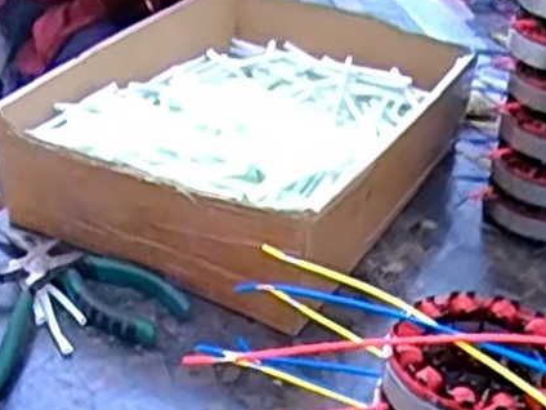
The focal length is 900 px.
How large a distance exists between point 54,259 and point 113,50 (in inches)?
7.56

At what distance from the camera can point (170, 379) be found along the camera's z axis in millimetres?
518

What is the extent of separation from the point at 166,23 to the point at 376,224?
0.25m

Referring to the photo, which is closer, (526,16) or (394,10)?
(526,16)

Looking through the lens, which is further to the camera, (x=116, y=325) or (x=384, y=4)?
(x=384, y=4)

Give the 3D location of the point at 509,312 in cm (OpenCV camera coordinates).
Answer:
(11.4, 5.2, 43.4)

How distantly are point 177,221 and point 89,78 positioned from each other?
16.8 centimetres

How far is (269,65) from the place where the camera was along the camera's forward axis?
789 millimetres

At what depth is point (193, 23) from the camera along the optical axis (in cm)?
75.8

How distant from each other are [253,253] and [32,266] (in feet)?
0.48

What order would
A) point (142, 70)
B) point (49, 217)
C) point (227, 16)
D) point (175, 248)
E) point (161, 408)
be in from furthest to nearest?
point (227, 16) → point (142, 70) → point (49, 217) → point (175, 248) → point (161, 408)

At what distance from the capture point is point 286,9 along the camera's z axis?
0.81m

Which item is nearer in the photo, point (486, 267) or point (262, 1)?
point (486, 267)

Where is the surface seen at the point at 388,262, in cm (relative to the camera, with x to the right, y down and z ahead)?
(8.0, 4.0, 62.7)

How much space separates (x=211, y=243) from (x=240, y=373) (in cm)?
7.9

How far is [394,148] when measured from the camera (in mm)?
591

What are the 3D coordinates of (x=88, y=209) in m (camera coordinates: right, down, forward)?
(-0.123, 0.003, 0.600)

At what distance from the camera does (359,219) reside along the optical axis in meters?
0.58

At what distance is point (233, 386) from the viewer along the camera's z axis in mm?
513

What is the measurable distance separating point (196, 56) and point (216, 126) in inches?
6.68

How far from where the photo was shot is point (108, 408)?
1.615 ft

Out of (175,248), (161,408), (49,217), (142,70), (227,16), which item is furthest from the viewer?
(227,16)

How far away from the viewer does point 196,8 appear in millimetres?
761
